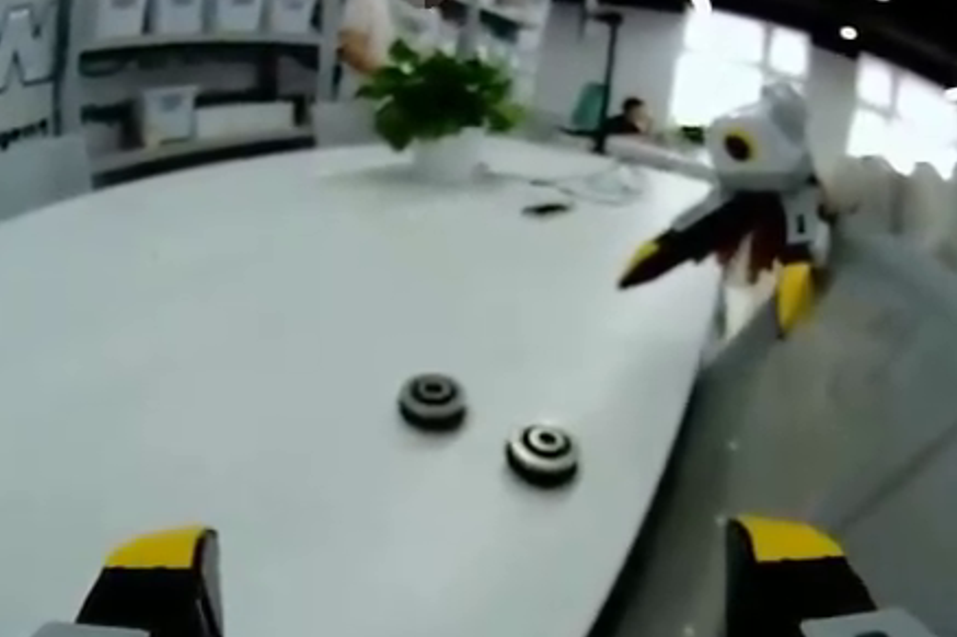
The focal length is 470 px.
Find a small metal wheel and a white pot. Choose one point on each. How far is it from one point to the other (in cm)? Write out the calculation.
Small metal wheel: pixel (434, 399), depth ≈ 28.4 cm
White pot: pixel (447, 160), depth ≈ 95.0 cm
Gap across the image ≈ 37.9 cm
Depth gap = 95.0 − 28.4 = 66.6 cm
Distance = √(gap across the image² + depth gap²) = √(37.9² + 66.6²) = 76.6 cm
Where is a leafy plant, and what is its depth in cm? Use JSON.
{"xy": [434, 95], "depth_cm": 85.4}
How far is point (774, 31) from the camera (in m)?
3.472
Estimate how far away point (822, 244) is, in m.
0.262
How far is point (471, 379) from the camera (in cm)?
34.1
